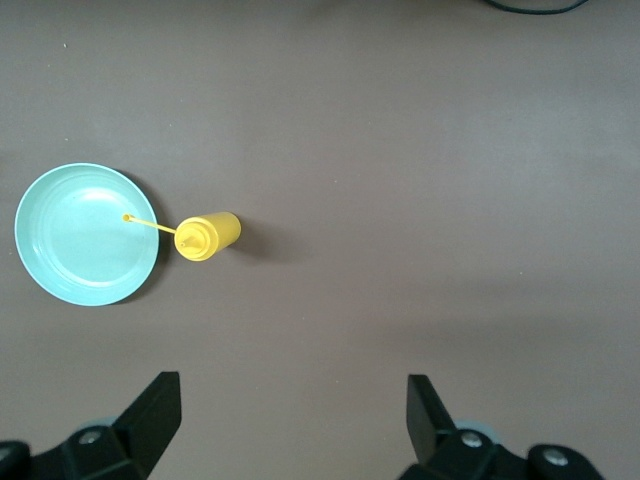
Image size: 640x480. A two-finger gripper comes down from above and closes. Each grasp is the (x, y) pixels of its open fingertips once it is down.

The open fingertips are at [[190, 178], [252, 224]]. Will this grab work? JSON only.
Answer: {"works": false, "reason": "misses"}

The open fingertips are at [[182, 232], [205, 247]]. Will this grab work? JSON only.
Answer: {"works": false, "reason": "too_narrow"}

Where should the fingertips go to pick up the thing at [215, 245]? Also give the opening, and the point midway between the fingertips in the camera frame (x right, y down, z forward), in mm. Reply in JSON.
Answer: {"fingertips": [[182, 262], [217, 208]], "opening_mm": 74, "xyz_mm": [-137, -7, 433]}

